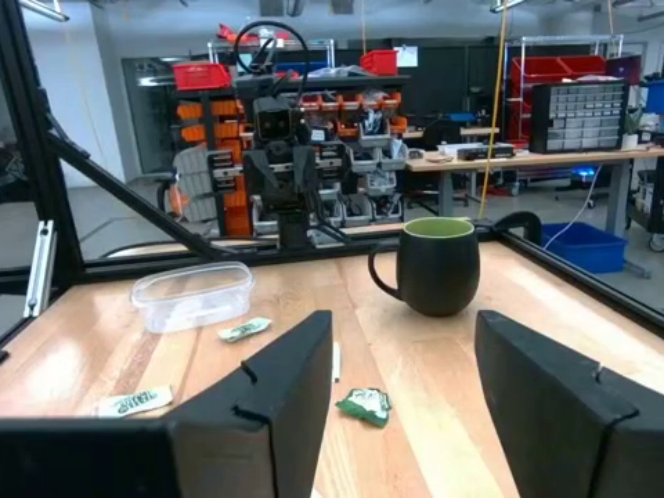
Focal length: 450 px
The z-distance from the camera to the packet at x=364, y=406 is 378 mm.
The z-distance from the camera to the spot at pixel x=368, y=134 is 2243 mm.
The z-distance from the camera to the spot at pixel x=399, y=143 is 2256 mm.
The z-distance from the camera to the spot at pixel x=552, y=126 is 2386 mm.
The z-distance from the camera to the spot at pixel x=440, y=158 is 2429 mm.
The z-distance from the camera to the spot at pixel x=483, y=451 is 325 mm.
